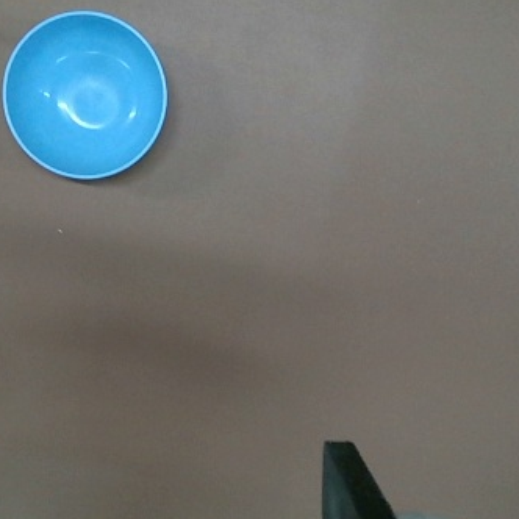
Tell me the gap between the fingertips and the blue bowl @ x=83, y=85. Give it in centimeters. Answer in JSON. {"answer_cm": 41.3}
